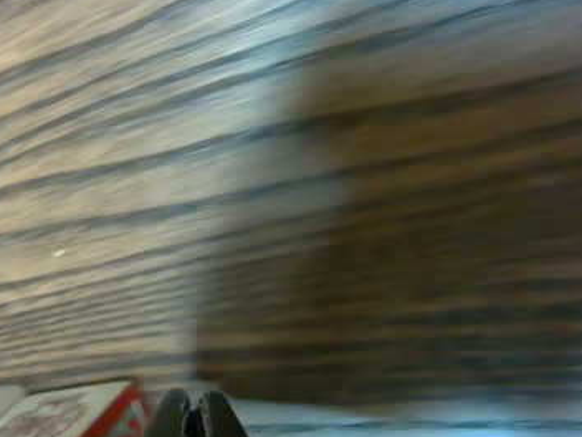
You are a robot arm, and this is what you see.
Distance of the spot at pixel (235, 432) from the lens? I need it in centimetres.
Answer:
7.5 centimetres.
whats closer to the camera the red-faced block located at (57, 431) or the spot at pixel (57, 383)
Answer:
The red-faced block located at (57, 431).
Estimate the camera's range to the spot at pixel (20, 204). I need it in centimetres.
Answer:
10.3 centimetres.
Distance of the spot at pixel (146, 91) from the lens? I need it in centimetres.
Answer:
9.1 centimetres.
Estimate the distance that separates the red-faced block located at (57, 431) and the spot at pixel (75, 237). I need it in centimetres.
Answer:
3.7 centimetres.
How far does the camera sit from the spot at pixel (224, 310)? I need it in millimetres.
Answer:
99 millimetres.
